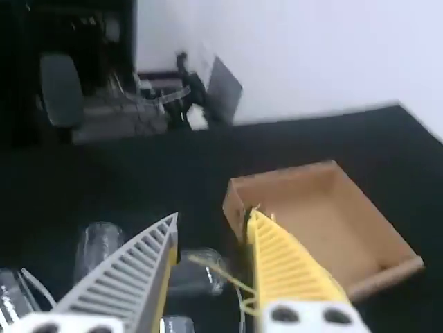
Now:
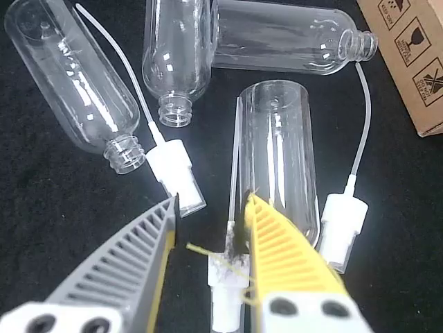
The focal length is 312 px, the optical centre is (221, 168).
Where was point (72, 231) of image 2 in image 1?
out of view
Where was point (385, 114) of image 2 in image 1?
hidden
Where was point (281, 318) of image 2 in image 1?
on the gripper
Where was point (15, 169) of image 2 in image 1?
out of view
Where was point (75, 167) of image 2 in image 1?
out of view
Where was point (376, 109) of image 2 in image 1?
hidden
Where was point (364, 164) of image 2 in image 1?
out of view
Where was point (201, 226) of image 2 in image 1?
out of view
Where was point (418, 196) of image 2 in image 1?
out of view
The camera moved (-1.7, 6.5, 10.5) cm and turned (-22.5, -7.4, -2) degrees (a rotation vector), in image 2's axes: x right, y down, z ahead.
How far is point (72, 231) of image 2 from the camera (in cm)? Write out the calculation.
In image 1: out of view, so can't triangulate
Depth by eye ~ 21.2 cm
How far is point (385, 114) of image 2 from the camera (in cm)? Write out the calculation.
In image 1: hidden, so can't triangulate
Depth by eye ~ 25.2 cm
